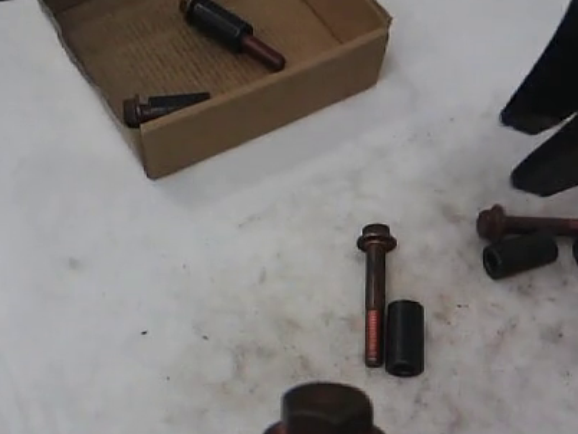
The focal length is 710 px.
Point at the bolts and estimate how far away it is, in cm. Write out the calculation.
Position in the image: (375, 289)
Edge pixels: (376, 224), (376, 367)
Size in pixels = 367 - 224 = 143 px
Real size ≈ 7.4 cm
Distance = focal length × real size / size in pixels = 710 × 7.4 / 143 = 36.7 cm
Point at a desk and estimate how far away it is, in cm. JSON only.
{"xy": [65, 427], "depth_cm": 31.8}
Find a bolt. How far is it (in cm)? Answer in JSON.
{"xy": [322, 427], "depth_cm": 11.0}
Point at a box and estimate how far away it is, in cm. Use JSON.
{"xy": [266, 102], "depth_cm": 38.2}
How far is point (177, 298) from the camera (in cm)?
35.2
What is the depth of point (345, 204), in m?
0.384
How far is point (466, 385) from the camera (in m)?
0.339
